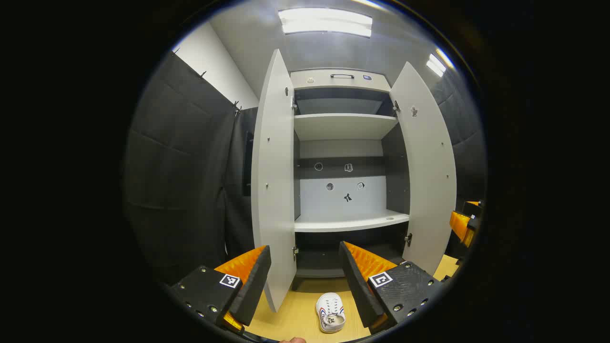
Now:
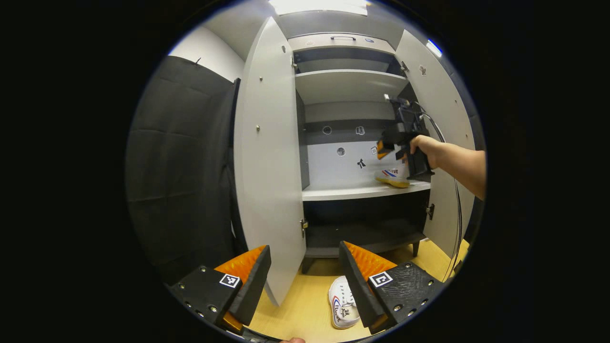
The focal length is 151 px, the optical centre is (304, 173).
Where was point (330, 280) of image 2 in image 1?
[317, 296]
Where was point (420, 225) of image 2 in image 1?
[399, 251]
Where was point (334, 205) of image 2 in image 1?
[322, 233]
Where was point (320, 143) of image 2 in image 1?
[311, 178]
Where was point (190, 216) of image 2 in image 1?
[185, 232]
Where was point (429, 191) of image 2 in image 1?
[407, 223]
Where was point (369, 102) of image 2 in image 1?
[359, 140]
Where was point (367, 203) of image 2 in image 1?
[351, 232]
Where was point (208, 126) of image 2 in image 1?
[208, 148]
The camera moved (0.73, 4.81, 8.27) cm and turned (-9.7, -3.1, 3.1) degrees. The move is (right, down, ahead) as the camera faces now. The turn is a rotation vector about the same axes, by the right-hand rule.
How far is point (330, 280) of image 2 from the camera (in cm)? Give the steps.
In image 1: (317, 296)
Lens distortion: too large to triangulate
Estimated depth ≈ 37.1 cm
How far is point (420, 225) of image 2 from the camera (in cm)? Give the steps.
In image 1: (399, 251)
Lens distortion: too large to triangulate
Estimated depth ≈ 41.2 cm
